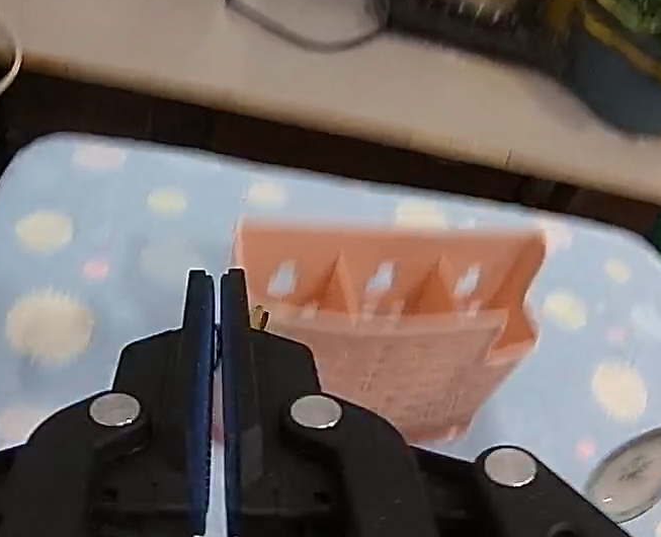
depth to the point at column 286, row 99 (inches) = 23.6
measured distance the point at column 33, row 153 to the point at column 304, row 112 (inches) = 10.4
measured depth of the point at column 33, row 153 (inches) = 19.9
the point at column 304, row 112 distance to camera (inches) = 23.6
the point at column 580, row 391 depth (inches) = 19.0
